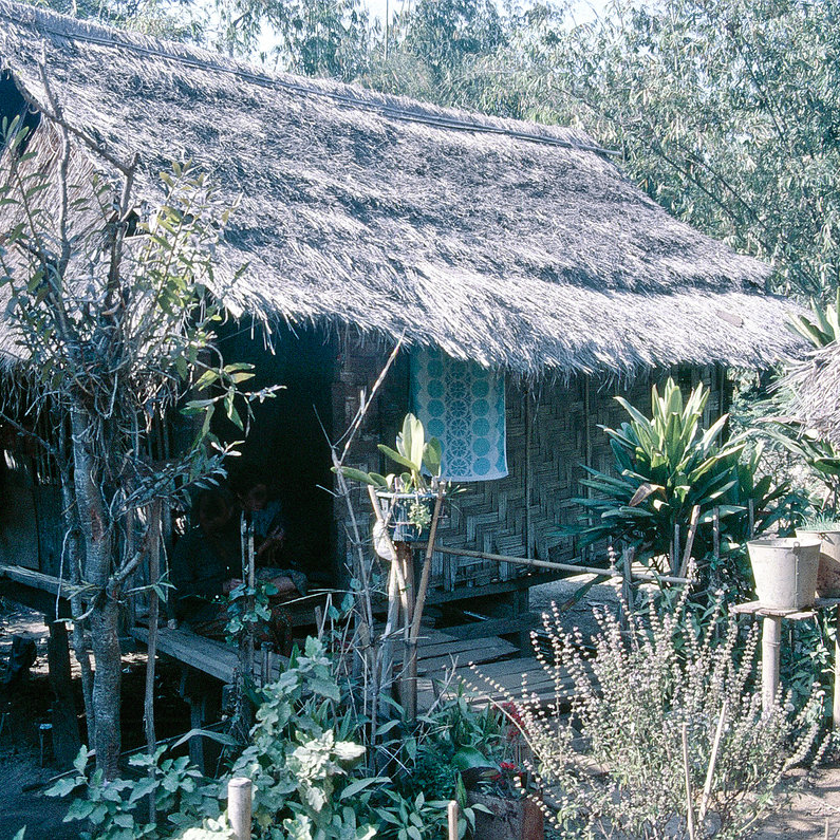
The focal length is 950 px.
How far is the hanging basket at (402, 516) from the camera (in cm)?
393.8
